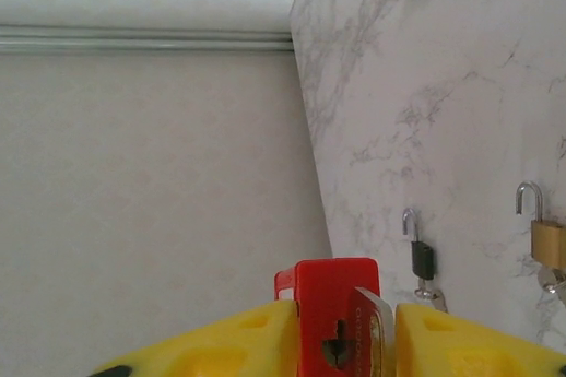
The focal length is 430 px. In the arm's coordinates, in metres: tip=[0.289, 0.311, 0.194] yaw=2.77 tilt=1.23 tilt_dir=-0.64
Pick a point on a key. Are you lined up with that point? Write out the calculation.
Key: pixel (373, 356)
Going straight down, the gripper lands at: (365, 320)
Gap right in the picture ≈ 0.004 m
Gap up in the picture ≈ -0.006 m
Picture right, in the arm's axes = (cos(yaw), sin(yaw)) = (cos(2.77), sin(2.77)) = (-0.932, 0.363)
Picture up, in the arm's axes = (-sin(yaw), cos(yaw)) = (-0.363, -0.932)
Move = gap right * picture right + gap up * picture up = 0.004 * (-0.932, 0.363) + (-0.006) * (-0.363, -0.932) = (-0.002, 0.007) m
Target = tip + move = (0.289, 0.311) + (-0.002, 0.007) = (0.287, 0.318) m
Distance to move = sqrt((-0.002)^2 + 0.007^2) = 0.007 m
Lined up (within 0.02 m)? 0.007 < 0.02, so yes
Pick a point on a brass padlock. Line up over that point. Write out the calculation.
Brass padlock: pixel (550, 242)
Going straight down, the gripper lands at: (365, 320)
Gap right in the picture ≈ -0.106 m (measured parallel to the ground, though from here the point appears right of the landing spot)
Gap up in the picture ≈ -0.041 m (measured parallel to the ground, though from here the point appears above the landing spot)
Picture right, in the arm's axes = (cos(yaw), sin(yaw)) = (cos(2.77), sin(2.77)) = (-0.932, 0.363)
Picture up, in the arm's axes = (-sin(yaw), cos(yaw)) = (-0.363, -0.932)
Move = gap right * picture right + gap up * picture up = -0.106 * (-0.932, 0.363) + (-0.041) * (-0.363, -0.932) = (0.114, 0.000) m
Target = tip + move = (0.289, 0.311) + (0.114, 0.000) = (0.403, 0.311) m
Distance to move = sqrt(0.114^2 + 0.000^2) = 0.114 m
Lined up before the move (within 0.02 m)? 0.114 >= 0.02, so no
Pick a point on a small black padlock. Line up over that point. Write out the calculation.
Small black padlock: pixel (423, 259)
Going straight down, the gripper lands at: (365, 320)
Gap right in the picture ≈ -0.240 m (measured parallel to the ground, though from here the point appears right of the landing spot)
Gap up in the picture ≈ -0.105 m (measured parallel to the ground, though from here the point appears above the landing spot)
Picture right, in the arm's axes = (cos(yaw), sin(yaw)) = (cos(2.77), sin(2.77)) = (-0.932, 0.363)
Picture up, in the arm's axes = (-sin(yaw), cos(yaw)) = (-0.363, -0.932)
Move = gap right * picture right + gap up * picture up = -0.240 * (-0.932, 0.363) + (-0.105) * (-0.363, -0.932) = (0.262, 0.011) m
Target = tip + move = (0.289, 0.311) + (0.262, 0.011) = (0.551, 0.322) m
Distance to move = sqrt(0.262^2 + 0.011^2) = 0.262 m
Lined up before the move (within 0.02 m)? 0.262 >= 0.02, so no
